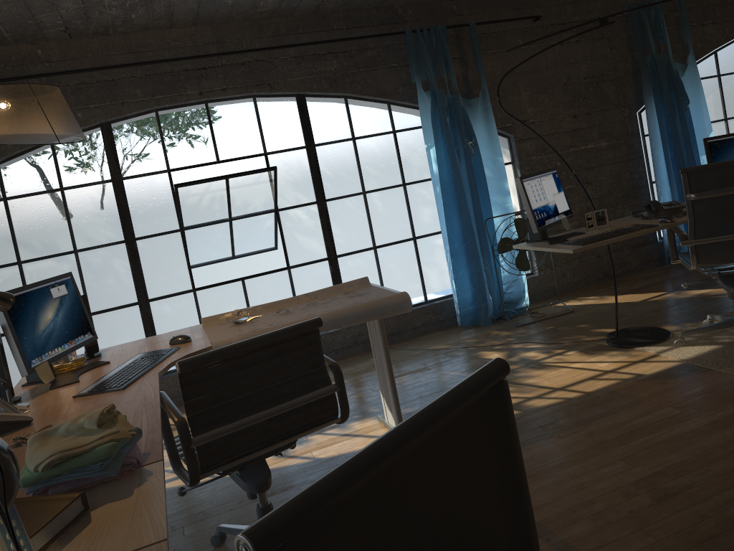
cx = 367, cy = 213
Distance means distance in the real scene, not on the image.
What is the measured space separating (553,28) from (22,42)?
3978 mm

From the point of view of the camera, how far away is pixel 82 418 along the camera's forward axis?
4.89 feet

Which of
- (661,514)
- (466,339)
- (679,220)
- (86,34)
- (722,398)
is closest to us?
(661,514)

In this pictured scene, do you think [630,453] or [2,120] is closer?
[2,120]

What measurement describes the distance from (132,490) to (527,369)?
278 cm

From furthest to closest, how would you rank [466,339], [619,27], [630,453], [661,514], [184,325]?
[184,325], [619,27], [466,339], [630,453], [661,514]

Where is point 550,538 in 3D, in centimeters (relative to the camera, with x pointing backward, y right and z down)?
(-209, 60, 107)

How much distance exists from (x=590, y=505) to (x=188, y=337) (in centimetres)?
169

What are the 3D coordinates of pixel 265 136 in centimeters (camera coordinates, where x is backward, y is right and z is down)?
(-1823, -292, -223)

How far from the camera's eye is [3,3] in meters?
3.27

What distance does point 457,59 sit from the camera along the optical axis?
5.00m

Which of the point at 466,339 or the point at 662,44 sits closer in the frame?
the point at 466,339

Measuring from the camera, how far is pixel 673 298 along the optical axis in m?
4.55

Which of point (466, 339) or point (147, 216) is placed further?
point (147, 216)

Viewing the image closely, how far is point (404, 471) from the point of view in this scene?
0.68 metres

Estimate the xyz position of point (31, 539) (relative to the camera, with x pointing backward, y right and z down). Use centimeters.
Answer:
(-112, -59, 58)

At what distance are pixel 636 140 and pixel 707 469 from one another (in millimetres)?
3787

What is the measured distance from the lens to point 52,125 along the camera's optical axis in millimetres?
2265

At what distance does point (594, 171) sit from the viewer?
5.42 meters

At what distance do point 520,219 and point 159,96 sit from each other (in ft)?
8.98

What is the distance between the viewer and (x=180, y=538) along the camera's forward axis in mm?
2544

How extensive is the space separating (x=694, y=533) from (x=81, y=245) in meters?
18.9

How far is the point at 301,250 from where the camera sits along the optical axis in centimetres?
1662
